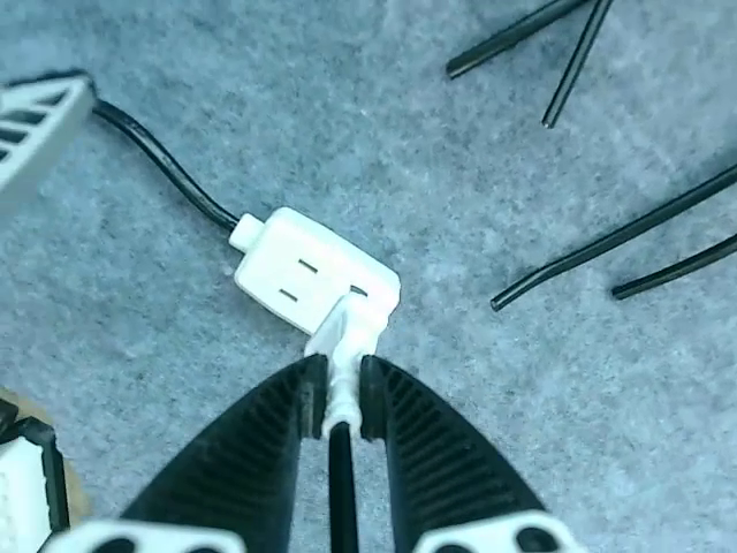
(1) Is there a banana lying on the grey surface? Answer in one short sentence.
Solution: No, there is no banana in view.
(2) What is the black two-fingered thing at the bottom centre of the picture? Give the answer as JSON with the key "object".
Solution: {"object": "robot gripper"}
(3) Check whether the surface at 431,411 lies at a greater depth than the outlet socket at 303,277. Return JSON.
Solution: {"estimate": false}
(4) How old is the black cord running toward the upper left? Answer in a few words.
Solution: Can't tell from the photo.
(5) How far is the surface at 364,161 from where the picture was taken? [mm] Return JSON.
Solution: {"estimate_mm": 169}
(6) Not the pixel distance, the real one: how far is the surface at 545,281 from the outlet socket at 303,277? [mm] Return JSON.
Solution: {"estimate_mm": 85}
